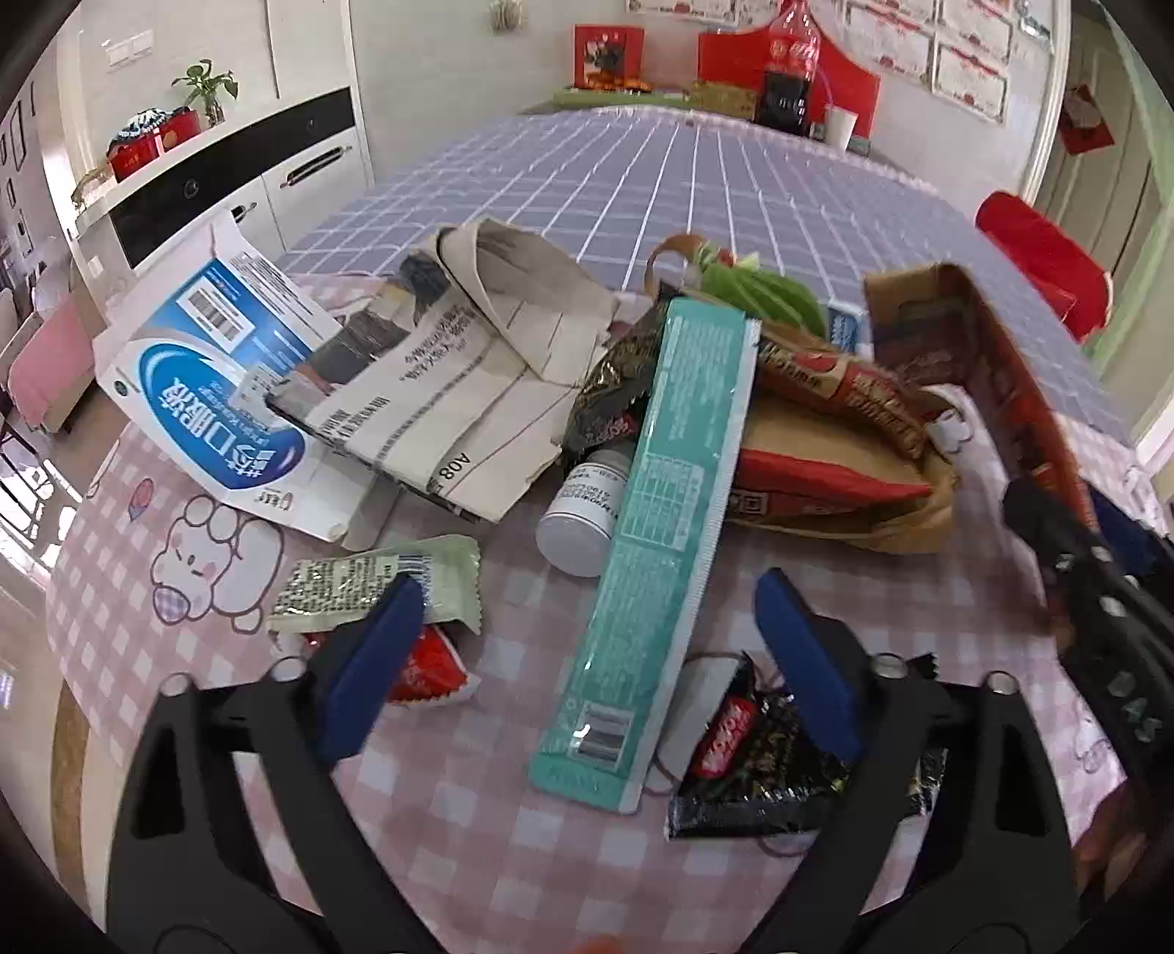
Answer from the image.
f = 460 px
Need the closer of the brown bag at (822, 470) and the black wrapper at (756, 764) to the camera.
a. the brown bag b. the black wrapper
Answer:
b. the black wrapper
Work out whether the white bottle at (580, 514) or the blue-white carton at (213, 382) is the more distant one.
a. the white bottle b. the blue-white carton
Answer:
b. the blue-white carton
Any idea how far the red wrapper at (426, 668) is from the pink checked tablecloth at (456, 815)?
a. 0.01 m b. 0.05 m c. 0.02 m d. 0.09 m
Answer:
b. 0.05 m
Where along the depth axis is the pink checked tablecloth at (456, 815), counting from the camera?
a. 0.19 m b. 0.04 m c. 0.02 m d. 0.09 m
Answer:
d. 0.09 m
